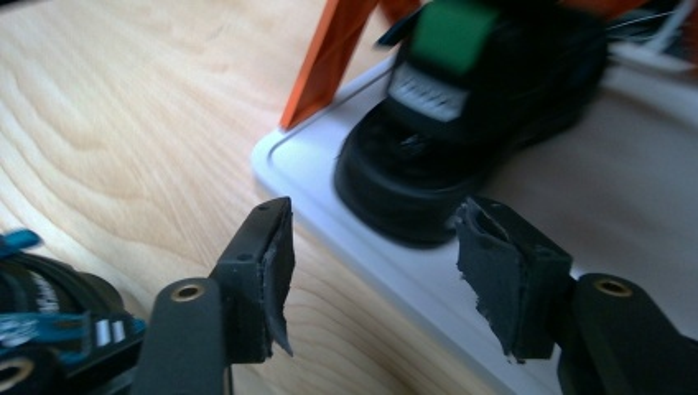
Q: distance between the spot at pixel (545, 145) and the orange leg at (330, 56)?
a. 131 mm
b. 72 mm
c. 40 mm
a
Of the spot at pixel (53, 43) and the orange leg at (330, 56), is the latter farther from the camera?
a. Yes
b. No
b
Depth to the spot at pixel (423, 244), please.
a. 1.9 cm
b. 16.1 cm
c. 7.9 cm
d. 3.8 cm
b
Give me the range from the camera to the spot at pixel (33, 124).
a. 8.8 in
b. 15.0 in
a
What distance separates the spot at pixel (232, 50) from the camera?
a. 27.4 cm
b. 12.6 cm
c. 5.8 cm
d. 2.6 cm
a
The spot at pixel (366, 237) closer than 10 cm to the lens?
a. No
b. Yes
a
